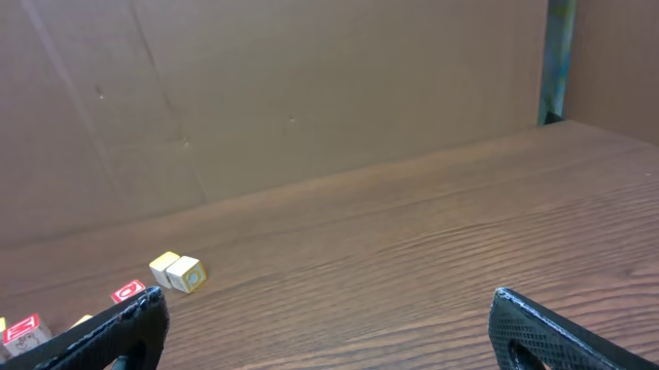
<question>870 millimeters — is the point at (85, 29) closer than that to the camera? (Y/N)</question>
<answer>Y</answer>
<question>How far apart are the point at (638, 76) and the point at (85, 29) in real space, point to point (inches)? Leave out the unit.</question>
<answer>33.5</answer>
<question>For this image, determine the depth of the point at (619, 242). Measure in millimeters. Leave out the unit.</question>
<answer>343</answer>
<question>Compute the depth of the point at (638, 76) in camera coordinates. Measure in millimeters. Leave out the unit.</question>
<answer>513</answer>
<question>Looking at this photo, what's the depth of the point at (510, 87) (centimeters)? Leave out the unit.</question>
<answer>62.4</answer>
